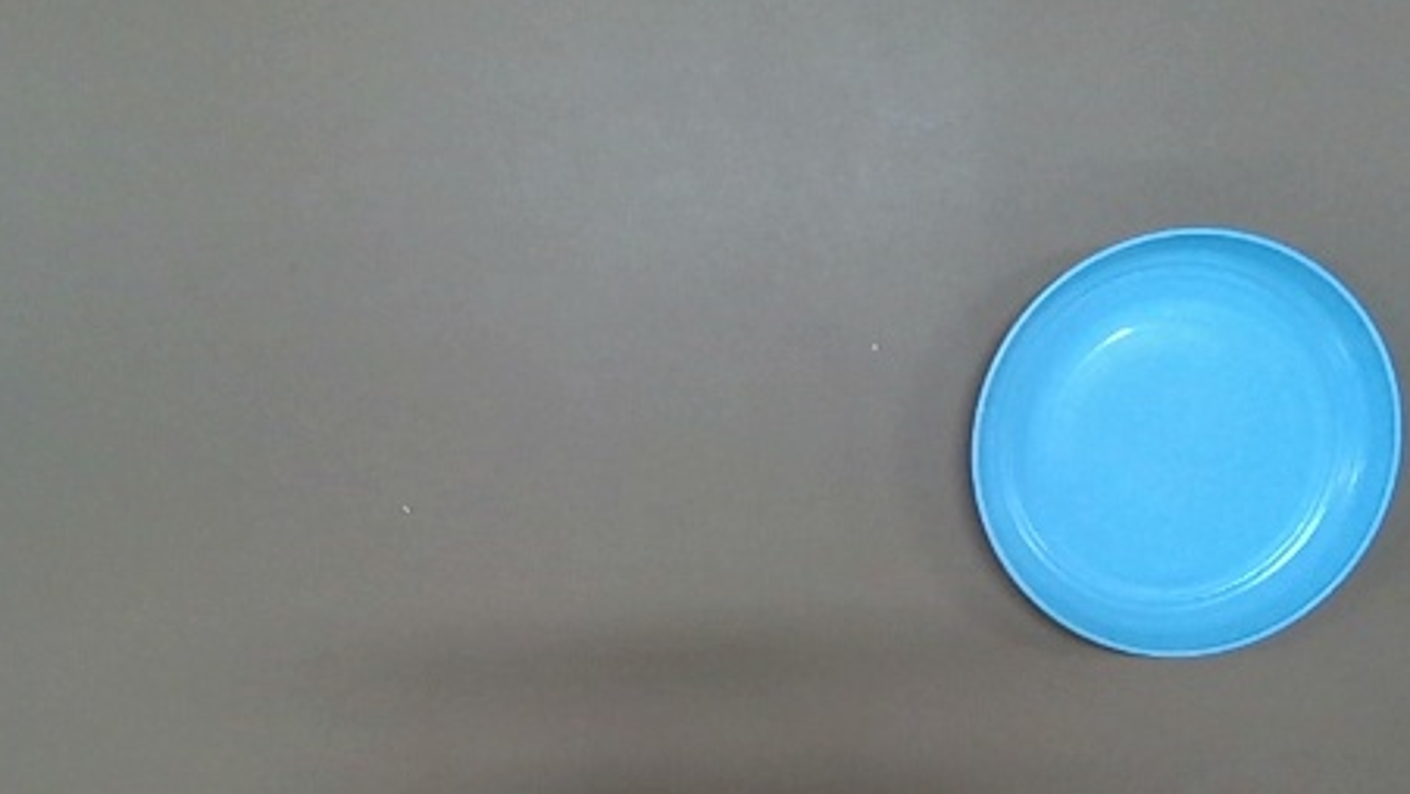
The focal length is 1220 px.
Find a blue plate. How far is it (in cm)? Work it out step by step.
Position in the image: (1189, 414)
Edge pixels: (973, 442), (1399, 442)
Size in pixels = 1399 - 973 = 426 px
Physical size: about 19.4 cm
Depth = focal length * physical size / size in pixels = 1220 * 19.4 / 426 = 55.6 cm
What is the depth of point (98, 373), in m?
0.579
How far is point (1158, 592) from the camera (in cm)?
58.2
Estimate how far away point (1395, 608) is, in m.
0.589
